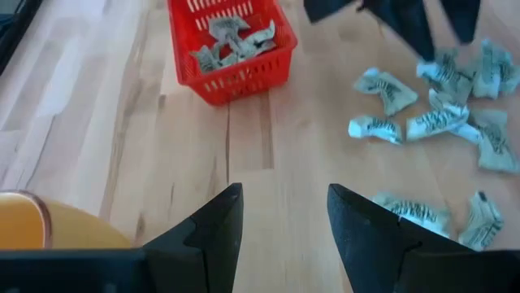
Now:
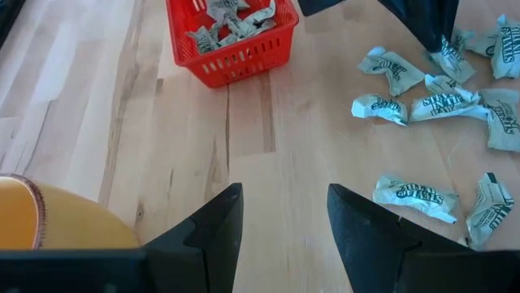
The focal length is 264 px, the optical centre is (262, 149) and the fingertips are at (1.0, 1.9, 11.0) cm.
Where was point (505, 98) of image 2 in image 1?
[494, 119]
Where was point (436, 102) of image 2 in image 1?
[429, 121]
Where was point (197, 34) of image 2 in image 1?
[199, 53]
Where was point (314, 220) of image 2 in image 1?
[312, 235]
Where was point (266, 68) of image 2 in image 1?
[266, 87]
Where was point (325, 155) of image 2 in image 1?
[323, 173]
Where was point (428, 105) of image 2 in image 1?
[422, 124]
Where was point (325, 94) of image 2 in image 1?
[322, 113]
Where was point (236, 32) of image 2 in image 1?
[236, 52]
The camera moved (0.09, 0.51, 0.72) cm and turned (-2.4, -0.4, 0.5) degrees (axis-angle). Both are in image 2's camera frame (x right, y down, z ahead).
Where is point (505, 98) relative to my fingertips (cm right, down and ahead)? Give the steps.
In image 1: (494, 119)
Lens distortion: small
Without the rotation = (494, 119) rotated by (2.4, 0.4, -0.5) degrees = (498, 105)
Disparity in x = 498 - 505 = -7 px, too small to triangulate
Depth ≈ 20.9 cm
Right of the camera ≈ 19.5 cm
Down from the camera ≈ -4.1 cm
Offset = (right, down, depth) - fingertips = (19.5, -4.1, 20.9) - (1.0, 1.9, 11.0) = (18.5, -6.0, 9.9) cm
Would closing now pinch that exact spot? no
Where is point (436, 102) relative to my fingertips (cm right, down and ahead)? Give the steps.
In image 1: (429, 121)
Lens distortion: small
Without the rotation = (429, 121) rotated by (2.4, 0.4, -0.5) degrees = (432, 108)
Disparity in y = 108 - 102 = 6 px, too small to triangulate
Depth ≈ 20.9 cm
Right of the camera ≈ 14.0 cm
Down from the camera ≈ -3.7 cm
Offset = (right, down, depth) - fingertips = (14.0, -3.7, 20.9) - (1.0, 1.9, 11.0) = (13.0, -5.6, 9.9) cm
Would closing now pinch that exact spot? no
